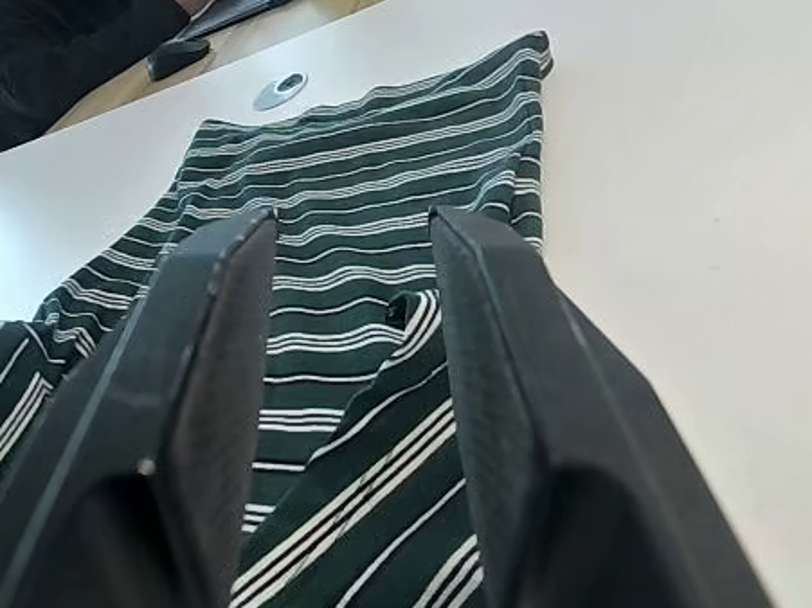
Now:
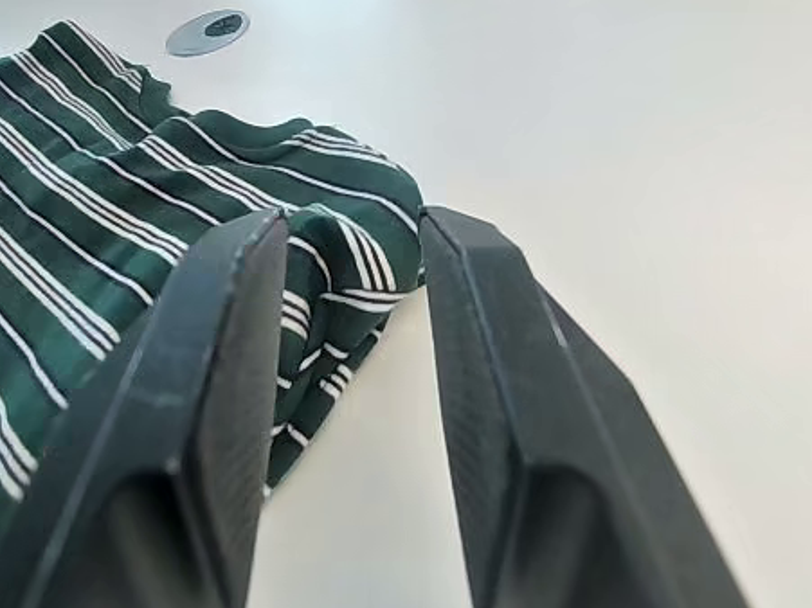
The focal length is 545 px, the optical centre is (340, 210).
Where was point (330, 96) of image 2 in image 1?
[393, 84]
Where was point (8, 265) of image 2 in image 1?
hidden
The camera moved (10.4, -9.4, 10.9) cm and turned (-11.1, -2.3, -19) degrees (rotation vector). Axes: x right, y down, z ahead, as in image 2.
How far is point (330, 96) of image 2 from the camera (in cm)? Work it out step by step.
Same point in image 1: (393, 84)
Lens distortion: small
Without the rotation = (393, 84) rotated by (11.1, 2.3, 19) degrees = (478, -3)
Parallax in x = 478 - 330 = 148 px
Pixels from centre = 478 - 340 = 138 px
Depth = (focal length * move right - pixels from centre * move ahead) / parallax = (545 * 10.4 - 138 * 10.9) / 148 = (5668 - 1504.2) / 148 = 4163.8 / 148 = 28.1 cm
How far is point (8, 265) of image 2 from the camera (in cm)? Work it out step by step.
Same point in image 1: hidden, so can't triangulate
Depth: about 22.2 cm
